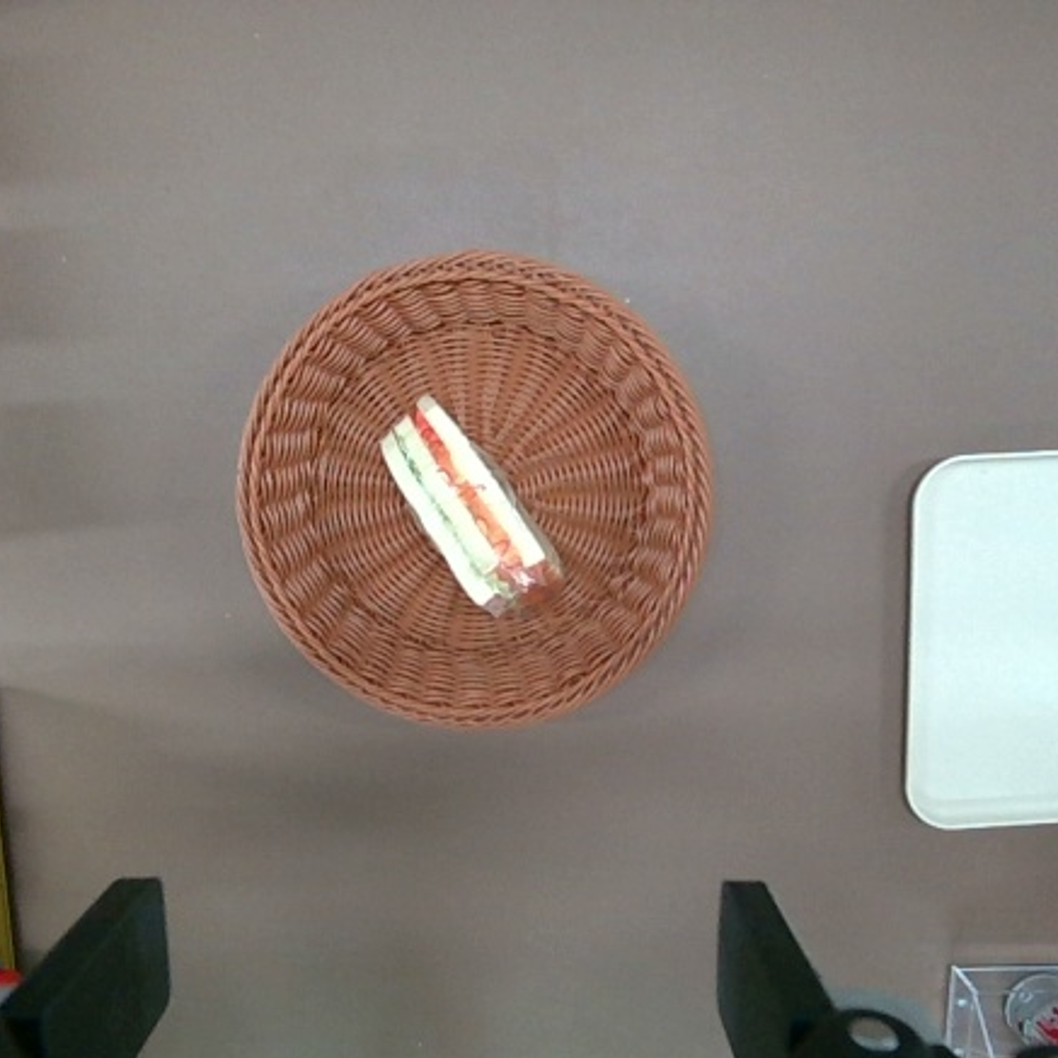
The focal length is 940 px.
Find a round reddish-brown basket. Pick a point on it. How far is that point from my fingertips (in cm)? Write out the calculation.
Where the fingertips would meet: at (450, 894), depth ≈ 16.3 cm
Round reddish-brown basket: at (553, 376), depth ≈ 60.6 cm
Forward = object depth - fingertip depth = 60.6 - 16.3 = 44.3 cm
Right of the fingertips ≈ 3.4 cm
Down from the fingertips ≈ -19.3 cm
Total distance = √(forward² + right² + down²) = √(44.3² + 3.4² + (-19.3)²) = 48.4 cm
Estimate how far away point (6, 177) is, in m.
0.60
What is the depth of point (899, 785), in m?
0.67
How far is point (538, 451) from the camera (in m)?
0.61
